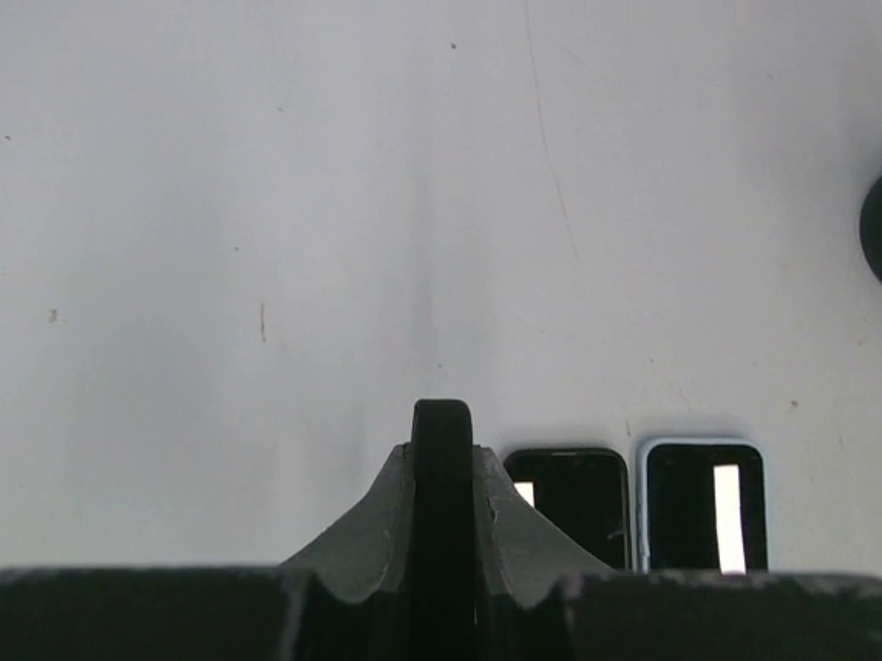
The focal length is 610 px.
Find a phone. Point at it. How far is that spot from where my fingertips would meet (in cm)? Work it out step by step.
Where the fingertips would meet: pixel (447, 447), depth: about 14.9 cm
Phone: pixel (702, 485), depth: about 36.1 cm
Ahead = object depth - fingertip depth = 36.1 - 14.9 = 21.2 cm
Right of the fingertips: about 15.0 cm
Down from the fingertips: about 4.8 cm
Distance = sqrt(ahead^2 + right^2 + down^2) = sqrt(21.2^2 + 15.0^2 + 4.8^2) = 26.4 cm
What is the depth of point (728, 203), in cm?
39.1
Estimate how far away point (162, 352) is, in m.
0.387
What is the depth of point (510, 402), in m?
0.379
